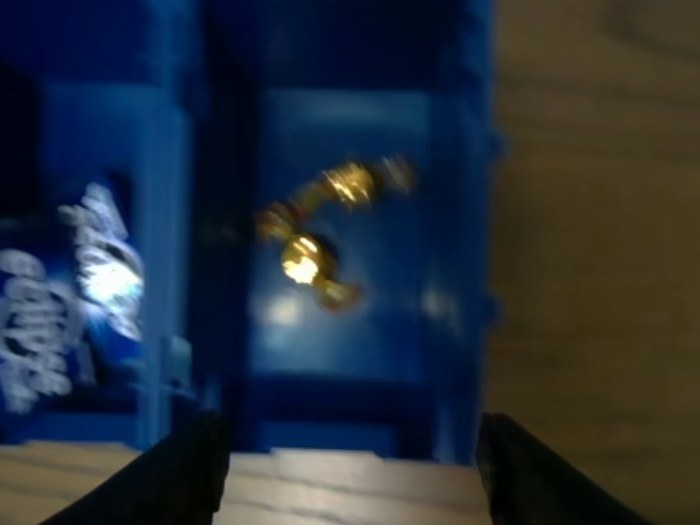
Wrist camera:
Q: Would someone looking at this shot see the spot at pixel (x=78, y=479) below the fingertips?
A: yes
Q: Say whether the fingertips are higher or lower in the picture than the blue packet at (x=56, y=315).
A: lower
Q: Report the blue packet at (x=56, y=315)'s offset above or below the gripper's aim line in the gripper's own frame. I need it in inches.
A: down by 1.3
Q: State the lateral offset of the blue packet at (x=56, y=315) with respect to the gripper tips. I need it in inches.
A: left by 4.9
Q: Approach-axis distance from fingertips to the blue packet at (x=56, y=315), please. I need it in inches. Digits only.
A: 3.3
